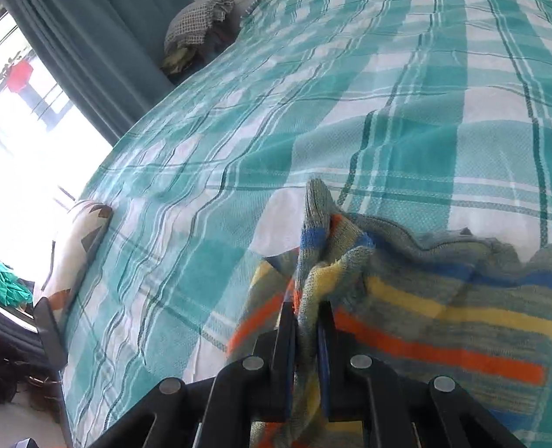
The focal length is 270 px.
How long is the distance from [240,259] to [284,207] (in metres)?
0.065

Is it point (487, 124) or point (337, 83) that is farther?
point (337, 83)

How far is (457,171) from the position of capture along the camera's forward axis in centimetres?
17.9

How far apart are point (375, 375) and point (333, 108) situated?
331 mm

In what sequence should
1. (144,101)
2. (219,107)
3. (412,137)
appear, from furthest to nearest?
(144,101) > (219,107) > (412,137)

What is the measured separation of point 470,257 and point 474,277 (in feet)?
0.040

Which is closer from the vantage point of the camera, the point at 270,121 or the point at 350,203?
the point at 350,203

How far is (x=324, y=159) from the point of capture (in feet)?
0.883

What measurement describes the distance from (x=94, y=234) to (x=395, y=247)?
1.943 feet

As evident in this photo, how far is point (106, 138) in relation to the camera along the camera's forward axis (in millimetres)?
1631

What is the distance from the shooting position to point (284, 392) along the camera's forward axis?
0.064m

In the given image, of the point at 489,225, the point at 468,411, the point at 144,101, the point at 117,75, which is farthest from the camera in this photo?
the point at 144,101

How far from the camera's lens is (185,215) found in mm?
340

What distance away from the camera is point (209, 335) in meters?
0.223

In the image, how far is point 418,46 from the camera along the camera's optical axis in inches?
14.12

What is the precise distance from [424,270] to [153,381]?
0.274 metres

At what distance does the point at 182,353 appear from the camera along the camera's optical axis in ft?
0.748

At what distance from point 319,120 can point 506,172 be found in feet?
0.746

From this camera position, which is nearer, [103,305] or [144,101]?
[103,305]

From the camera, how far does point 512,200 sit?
0.139 m

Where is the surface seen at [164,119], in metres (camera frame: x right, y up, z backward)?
(-0.387, 0.359, -0.821)

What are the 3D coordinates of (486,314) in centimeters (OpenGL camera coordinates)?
(11.5, -4.9, -10.8)

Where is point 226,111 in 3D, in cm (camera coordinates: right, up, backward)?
(-10.7, 23.8, -52.6)
